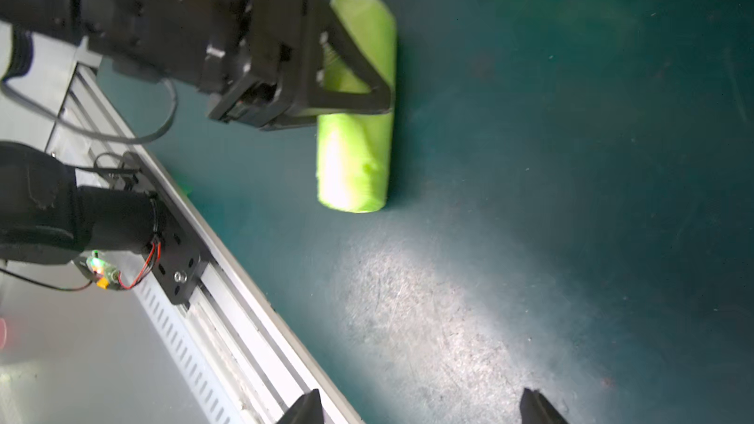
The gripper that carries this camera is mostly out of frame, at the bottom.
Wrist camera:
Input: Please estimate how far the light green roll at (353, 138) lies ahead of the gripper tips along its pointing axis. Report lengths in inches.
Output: 6.6
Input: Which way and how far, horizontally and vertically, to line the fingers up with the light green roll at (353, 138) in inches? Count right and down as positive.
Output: [-1.8, -1.8]
